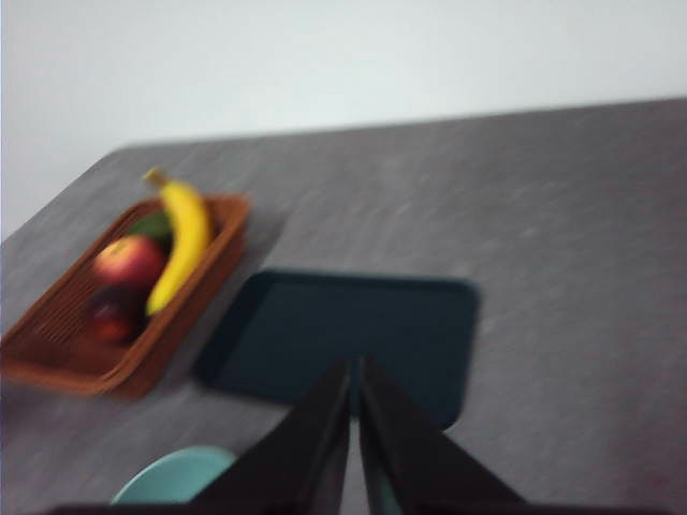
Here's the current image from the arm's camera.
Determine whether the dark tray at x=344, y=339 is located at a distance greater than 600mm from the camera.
no

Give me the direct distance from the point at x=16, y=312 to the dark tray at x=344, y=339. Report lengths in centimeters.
about 48.1cm

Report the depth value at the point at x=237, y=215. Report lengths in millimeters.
about 576mm

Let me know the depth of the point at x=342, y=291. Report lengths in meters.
about 0.520m

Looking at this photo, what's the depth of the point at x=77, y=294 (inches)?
about 22.8in

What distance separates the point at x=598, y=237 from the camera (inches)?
about 19.1in

